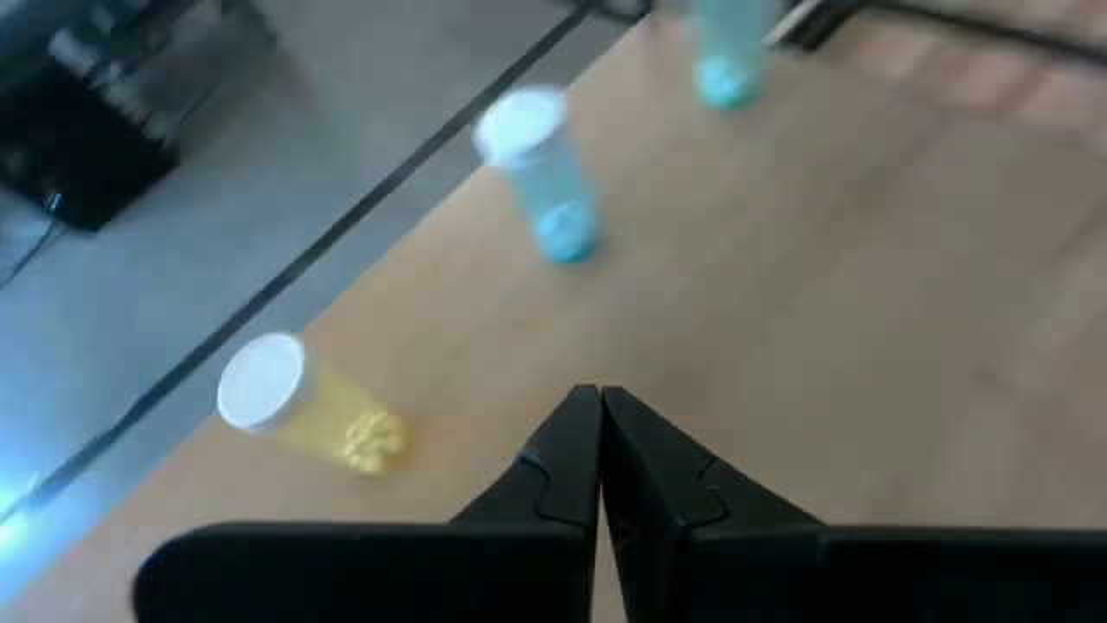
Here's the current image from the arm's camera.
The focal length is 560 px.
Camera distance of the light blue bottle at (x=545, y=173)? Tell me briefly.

17.5 cm from the camera.

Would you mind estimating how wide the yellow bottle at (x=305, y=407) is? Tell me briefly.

Something like 2.6 cm.

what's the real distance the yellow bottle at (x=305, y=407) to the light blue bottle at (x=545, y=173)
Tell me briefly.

Around 9.8 cm.

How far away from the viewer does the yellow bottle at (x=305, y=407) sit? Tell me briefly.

Somewhere near 15.2 cm.

